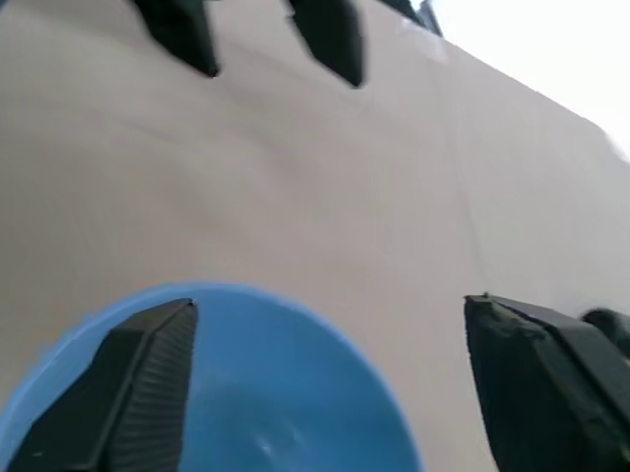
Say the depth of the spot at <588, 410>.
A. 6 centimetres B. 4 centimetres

A.

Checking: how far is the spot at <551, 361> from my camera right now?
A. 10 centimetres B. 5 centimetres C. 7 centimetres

C.

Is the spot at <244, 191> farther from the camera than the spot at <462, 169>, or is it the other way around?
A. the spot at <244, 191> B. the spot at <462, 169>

B.

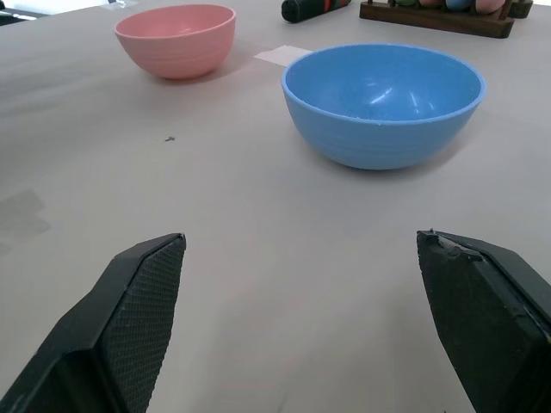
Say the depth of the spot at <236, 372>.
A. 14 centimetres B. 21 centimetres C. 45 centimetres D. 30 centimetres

A.

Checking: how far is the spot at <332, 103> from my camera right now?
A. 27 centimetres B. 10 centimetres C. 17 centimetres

A.

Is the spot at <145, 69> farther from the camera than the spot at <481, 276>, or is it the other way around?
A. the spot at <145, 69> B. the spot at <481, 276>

A.

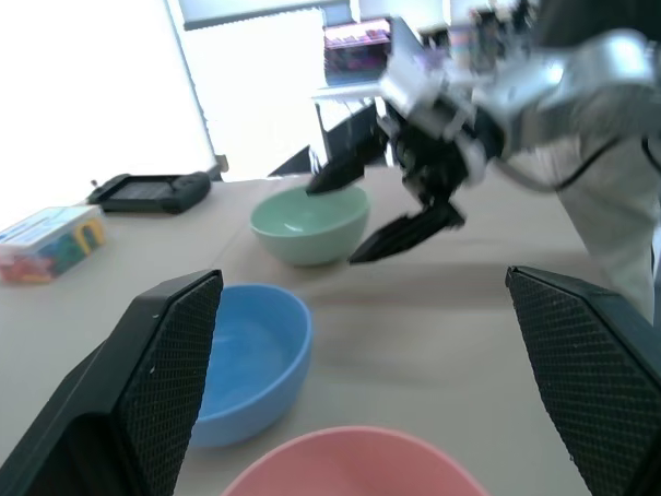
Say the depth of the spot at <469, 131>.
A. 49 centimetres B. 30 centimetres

B.

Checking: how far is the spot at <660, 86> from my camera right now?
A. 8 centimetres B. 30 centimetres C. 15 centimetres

B.

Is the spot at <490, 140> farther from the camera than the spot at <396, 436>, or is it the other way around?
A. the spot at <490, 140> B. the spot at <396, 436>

A.

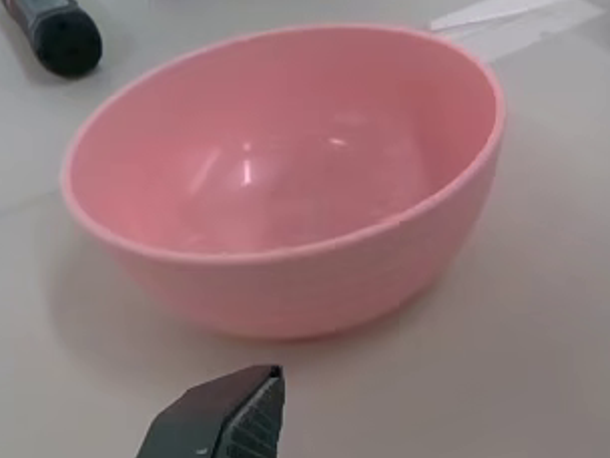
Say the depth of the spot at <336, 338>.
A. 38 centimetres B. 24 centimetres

B.

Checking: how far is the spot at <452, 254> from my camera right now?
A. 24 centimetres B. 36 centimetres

A.

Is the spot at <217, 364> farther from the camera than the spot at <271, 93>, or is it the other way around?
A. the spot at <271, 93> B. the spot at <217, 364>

A.

